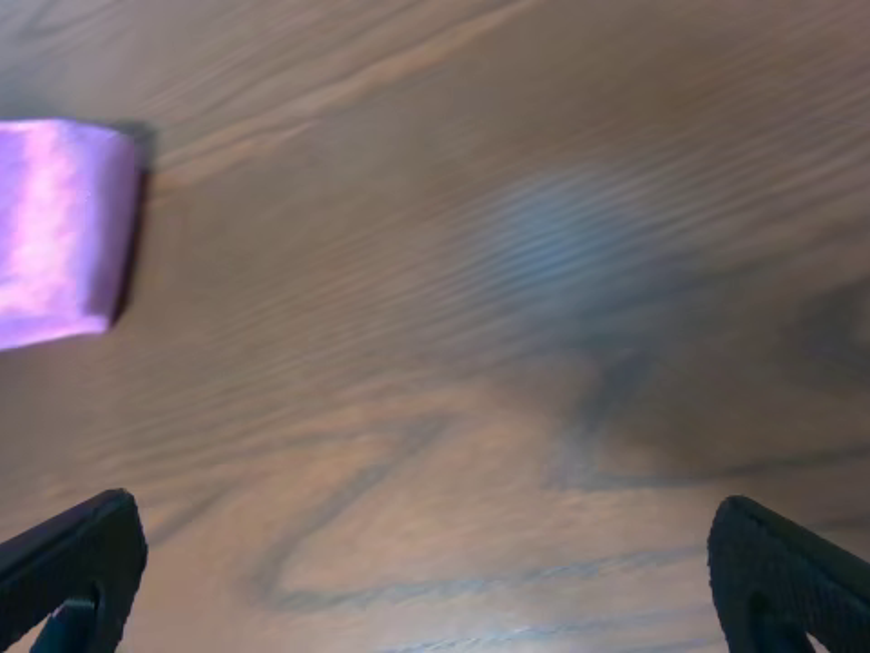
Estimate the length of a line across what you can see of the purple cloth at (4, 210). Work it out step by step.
Physical size ≈ 13.2 cm
Opposite edges: (4, 122), (4, 349)
Size in pixels = 349 - 122 = 227 px
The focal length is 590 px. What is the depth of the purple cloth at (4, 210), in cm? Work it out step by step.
Distance = focal length · physical size / size in pixels = 590 · 13.2 / 227 = 34.3 cm
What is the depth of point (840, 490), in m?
0.18
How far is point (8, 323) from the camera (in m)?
0.33
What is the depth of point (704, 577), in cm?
18.9
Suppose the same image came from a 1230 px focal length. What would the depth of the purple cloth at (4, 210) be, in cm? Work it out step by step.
Distance = focal length · physical size / size in pixels = 1230 · 13.2 / 227 = 71.5 cm
